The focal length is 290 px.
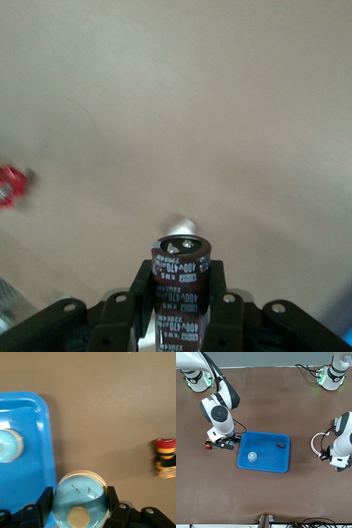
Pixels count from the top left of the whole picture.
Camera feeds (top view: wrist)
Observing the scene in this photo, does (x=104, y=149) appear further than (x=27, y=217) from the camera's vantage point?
No

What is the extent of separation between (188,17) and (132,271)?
0.271 m

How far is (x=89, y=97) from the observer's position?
29.3 cm

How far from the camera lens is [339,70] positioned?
9.99 inches

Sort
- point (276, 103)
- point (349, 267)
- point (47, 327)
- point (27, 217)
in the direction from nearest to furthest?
point (47, 327) → point (276, 103) → point (349, 267) → point (27, 217)

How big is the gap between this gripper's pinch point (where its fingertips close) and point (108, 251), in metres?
0.180

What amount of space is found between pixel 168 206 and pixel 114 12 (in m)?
0.196

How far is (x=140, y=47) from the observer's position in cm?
27.7

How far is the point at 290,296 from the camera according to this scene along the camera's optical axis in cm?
30.4

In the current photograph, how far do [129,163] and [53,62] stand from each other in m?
0.124

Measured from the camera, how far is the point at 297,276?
0.299m

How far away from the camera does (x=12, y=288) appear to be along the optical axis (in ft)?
1.154

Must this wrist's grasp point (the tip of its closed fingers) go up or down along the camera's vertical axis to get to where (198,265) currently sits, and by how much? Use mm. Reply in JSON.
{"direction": "up", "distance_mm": 23}

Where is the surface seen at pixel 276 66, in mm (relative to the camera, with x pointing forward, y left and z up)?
(262, -95, 104)

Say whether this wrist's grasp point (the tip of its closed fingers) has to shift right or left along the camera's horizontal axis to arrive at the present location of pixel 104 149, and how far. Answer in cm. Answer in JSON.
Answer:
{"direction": "left", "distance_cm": 7.7}

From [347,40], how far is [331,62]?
0.89 inches

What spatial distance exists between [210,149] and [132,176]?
3.39 inches

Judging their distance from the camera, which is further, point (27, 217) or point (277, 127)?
point (27, 217)

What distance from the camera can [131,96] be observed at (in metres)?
0.287

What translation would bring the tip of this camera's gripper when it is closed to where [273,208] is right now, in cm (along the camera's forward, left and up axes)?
(12.4, -9.8, 3.0)

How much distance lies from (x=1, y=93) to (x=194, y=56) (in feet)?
0.663

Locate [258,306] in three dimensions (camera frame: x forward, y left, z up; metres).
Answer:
(0.312, -0.093, -0.148)

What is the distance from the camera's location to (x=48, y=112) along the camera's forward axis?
0.303 meters

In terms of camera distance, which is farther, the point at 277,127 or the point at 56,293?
the point at 56,293

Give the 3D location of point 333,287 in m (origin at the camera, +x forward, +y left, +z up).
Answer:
(0.295, -0.173, -0.122)

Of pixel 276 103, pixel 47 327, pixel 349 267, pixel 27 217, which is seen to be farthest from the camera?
pixel 27 217

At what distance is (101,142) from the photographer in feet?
0.987
